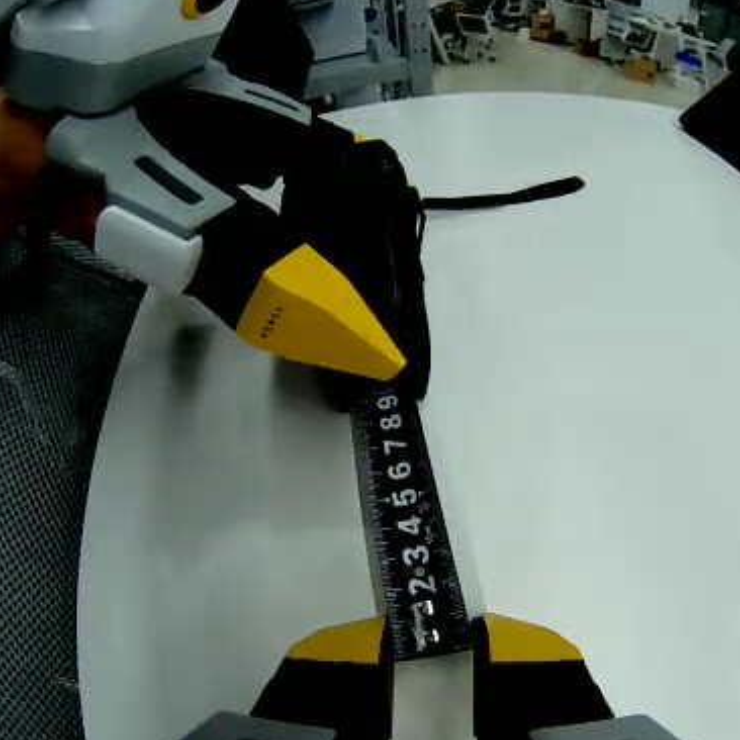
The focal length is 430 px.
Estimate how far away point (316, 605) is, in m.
0.132
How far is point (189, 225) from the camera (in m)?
0.094
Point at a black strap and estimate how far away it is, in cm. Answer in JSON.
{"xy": [573, 185], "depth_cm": 26.0}
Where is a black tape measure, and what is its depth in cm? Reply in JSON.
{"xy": [411, 550], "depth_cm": 11.6}
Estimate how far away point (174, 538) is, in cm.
14.6
